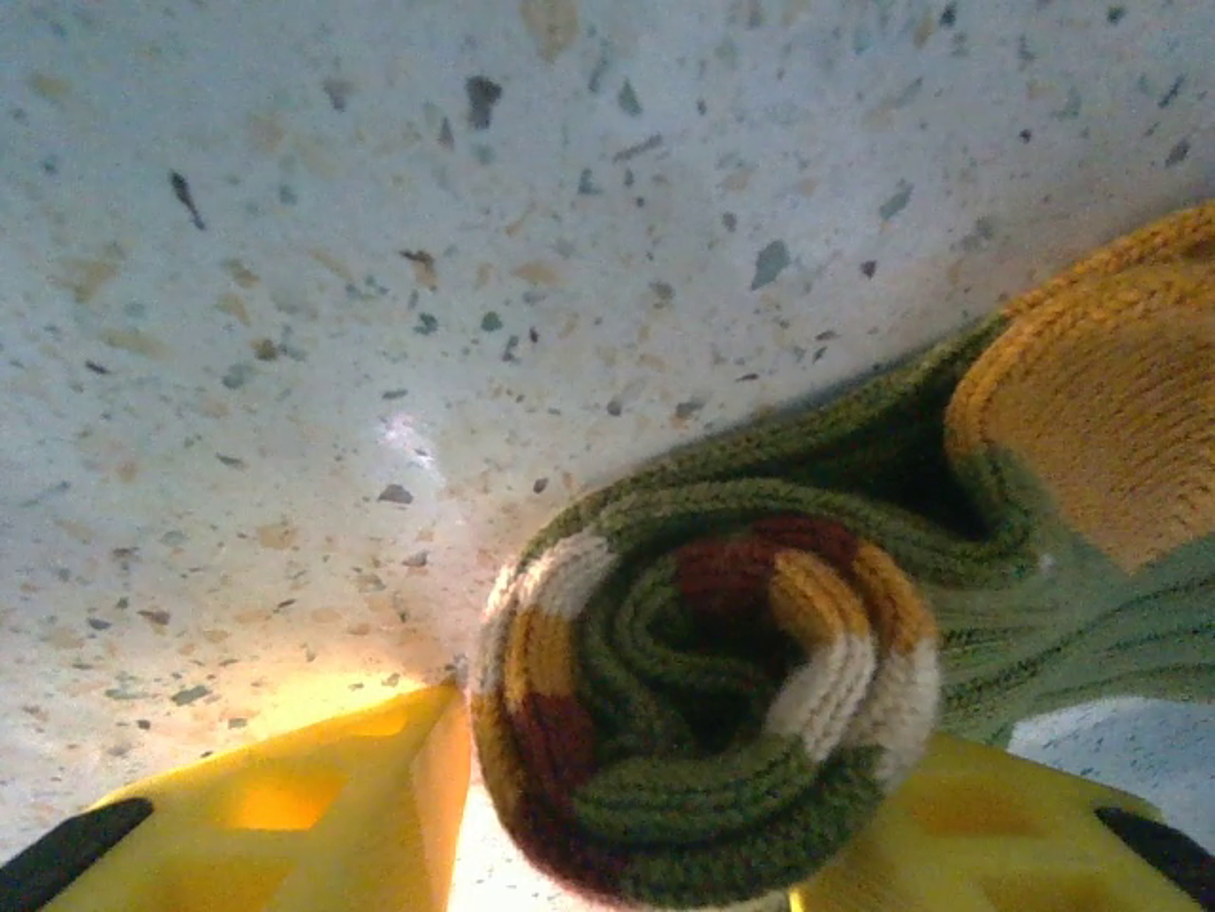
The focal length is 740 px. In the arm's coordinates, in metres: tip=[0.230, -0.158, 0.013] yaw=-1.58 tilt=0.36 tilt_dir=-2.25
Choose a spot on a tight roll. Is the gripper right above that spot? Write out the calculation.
Tight roll: pixel (712, 705)
Going straight down, the gripper lands at: (603, 683)
Offset right in the image ≈ 0.007 m
Offset up in the image ≈ 0.019 m, after correcting for the viewing angle (in raw pixels, the point is below the landing spot)
Image right, in the arm's axes = (cos(yaw), sin(yaw)) = (cos(-1.58), sin(-1.58)) = (-0.009, -1.000)
Image up, in the arm's axes = (-sin(yaw), cos(yaw)) = (1.000, -0.009)
Move = offset right × image right + offset up × image up = 0.007 × (-0.009, -1.000) + 0.019 × (1.000, -0.009) = (0.019, -0.007) m
New position = tip + move = (0.230, -0.158) + (0.019, -0.007) = (0.249, -0.165) m
Length of the move = √(0.019² + (-0.007)²) = 0.02025 m
Lined up (within 0.02 m)? 0.02025 ≥ 0.02, so no
